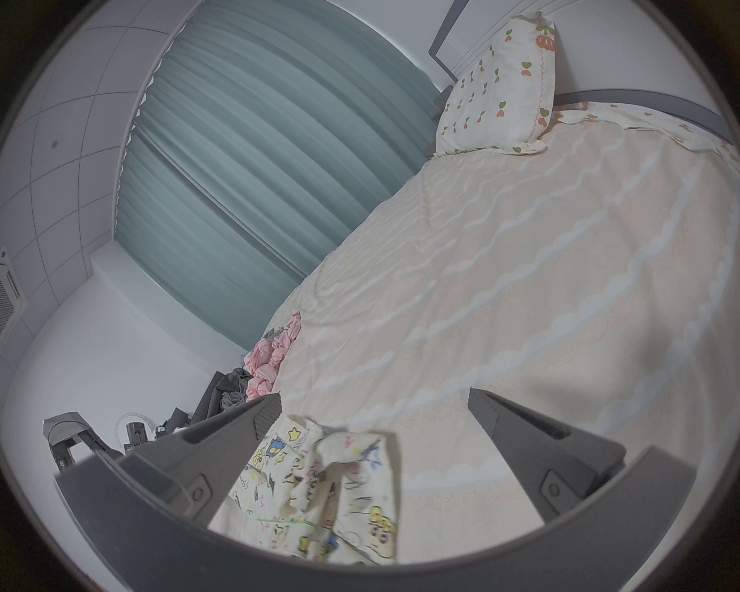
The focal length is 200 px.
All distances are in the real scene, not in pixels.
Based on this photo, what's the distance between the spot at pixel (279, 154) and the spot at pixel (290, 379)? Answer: 141.2 cm
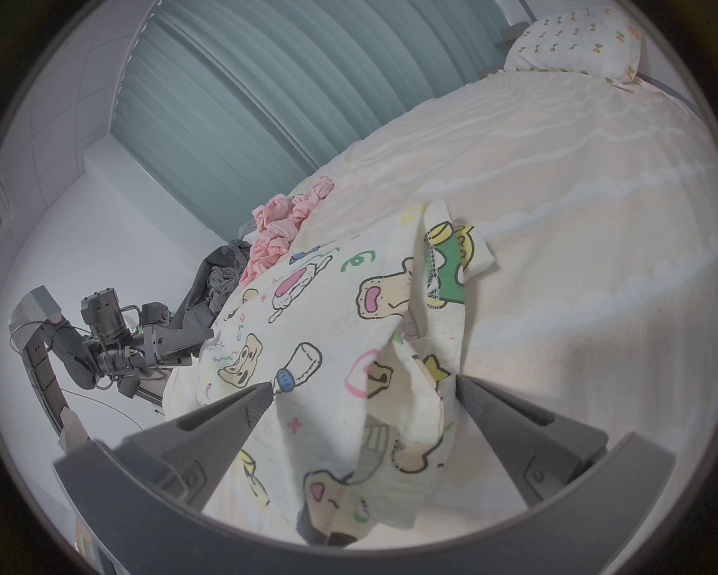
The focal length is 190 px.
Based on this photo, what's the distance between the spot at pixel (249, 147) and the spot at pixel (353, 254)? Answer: 176.1 cm
